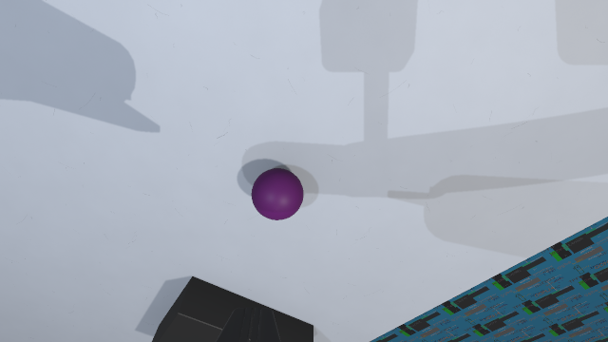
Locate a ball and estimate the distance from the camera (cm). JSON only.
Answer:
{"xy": [277, 194], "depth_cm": 24.2}

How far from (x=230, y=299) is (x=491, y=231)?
28.1cm

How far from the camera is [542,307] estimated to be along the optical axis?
1602 millimetres

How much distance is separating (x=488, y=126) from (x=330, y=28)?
14.5cm

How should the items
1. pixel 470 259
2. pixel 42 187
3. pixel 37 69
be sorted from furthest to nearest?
pixel 470 259 → pixel 42 187 → pixel 37 69

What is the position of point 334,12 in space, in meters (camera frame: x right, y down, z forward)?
(0.020, -0.104, 0.210)

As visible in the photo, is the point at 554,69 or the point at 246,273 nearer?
the point at 554,69

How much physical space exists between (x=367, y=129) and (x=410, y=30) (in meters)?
0.076

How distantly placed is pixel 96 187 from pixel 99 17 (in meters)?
0.151

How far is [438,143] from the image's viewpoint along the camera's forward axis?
25.9cm

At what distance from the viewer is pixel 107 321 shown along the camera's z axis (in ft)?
1.329

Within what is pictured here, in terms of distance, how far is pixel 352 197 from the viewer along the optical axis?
0.290 m

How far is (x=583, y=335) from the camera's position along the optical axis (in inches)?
67.76

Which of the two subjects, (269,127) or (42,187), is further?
(42,187)

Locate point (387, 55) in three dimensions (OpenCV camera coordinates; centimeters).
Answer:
(5.8, -8.1, 22.3)

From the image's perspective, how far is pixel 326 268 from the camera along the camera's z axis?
0.341 m

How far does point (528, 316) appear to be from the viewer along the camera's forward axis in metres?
1.647

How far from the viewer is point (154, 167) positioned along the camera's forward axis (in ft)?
0.914
